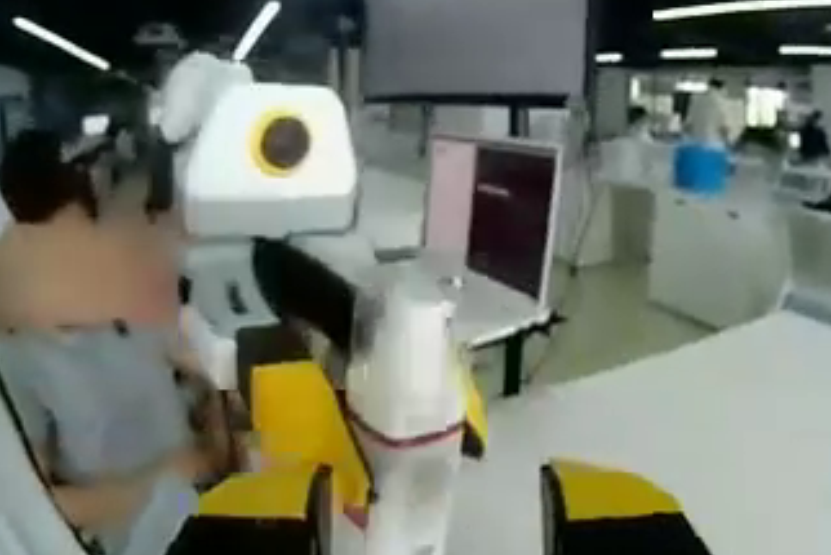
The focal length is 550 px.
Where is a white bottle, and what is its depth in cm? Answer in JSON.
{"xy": [403, 360], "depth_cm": 13.4}
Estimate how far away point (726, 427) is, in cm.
68.7
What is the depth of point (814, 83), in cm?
397.1
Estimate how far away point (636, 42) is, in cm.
508.7
